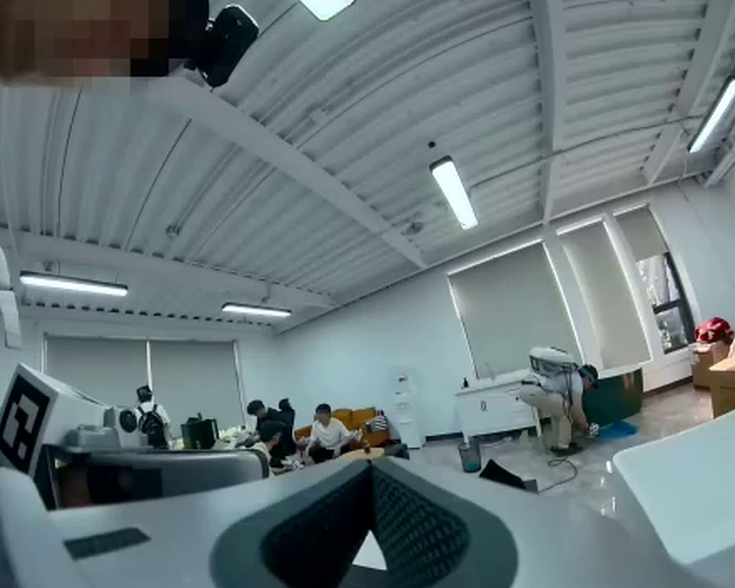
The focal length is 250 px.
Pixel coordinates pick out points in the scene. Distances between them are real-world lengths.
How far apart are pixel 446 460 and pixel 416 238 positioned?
2986 millimetres

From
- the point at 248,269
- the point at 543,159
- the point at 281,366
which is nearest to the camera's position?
the point at 543,159

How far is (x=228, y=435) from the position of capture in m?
3.912

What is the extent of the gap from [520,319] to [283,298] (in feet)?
12.281

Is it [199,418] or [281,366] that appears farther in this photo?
[281,366]

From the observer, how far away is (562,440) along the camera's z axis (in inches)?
71.35

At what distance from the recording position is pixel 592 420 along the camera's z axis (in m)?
2.010

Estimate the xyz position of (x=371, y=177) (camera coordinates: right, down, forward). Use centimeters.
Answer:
(3.6, -109.3, 230.7)

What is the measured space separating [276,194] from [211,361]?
12.547 ft

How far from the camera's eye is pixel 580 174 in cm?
252.9

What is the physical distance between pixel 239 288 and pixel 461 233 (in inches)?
129.66

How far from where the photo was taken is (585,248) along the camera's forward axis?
3.048 metres

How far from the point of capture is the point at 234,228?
7.997ft

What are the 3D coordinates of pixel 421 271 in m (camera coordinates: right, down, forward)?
(0.889, -0.382, 4.106)

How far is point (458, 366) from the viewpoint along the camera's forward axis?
3.624 metres

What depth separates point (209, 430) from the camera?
11.003ft

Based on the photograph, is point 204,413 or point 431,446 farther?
point 204,413
